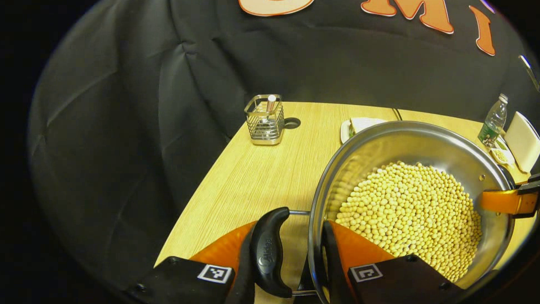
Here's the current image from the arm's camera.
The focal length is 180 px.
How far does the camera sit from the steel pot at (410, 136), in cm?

16.9cm

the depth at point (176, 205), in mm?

691mm

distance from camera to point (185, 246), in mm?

293mm

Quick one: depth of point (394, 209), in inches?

6.1in

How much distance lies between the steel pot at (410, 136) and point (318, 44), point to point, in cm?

45.2cm

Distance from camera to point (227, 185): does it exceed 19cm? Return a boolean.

True

